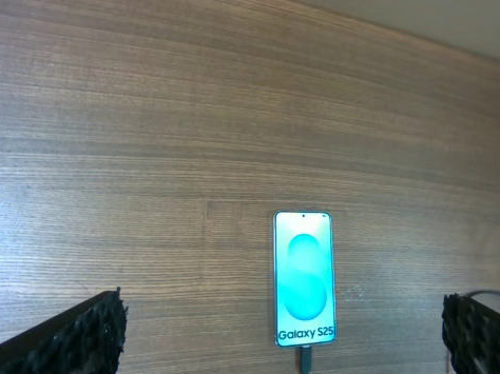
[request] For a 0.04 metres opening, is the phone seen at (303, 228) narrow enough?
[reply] Nope
